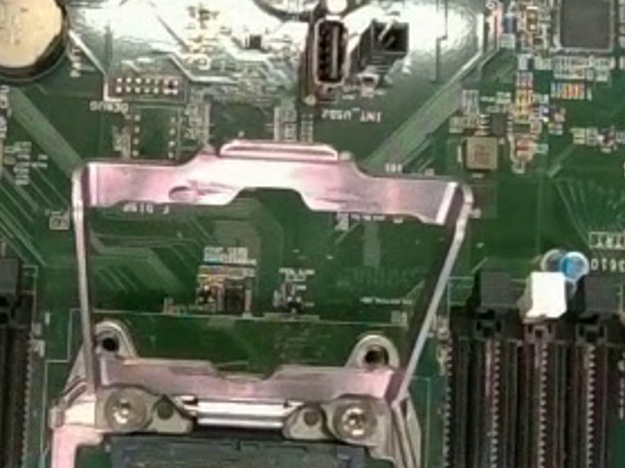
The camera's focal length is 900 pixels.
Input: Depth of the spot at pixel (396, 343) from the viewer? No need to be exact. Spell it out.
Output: nineteen centimetres
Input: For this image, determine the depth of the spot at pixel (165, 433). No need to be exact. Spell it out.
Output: eighteen centimetres
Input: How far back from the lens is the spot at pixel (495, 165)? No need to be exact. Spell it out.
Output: twenty centimetres
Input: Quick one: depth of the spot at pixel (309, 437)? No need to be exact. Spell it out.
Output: eighteen centimetres
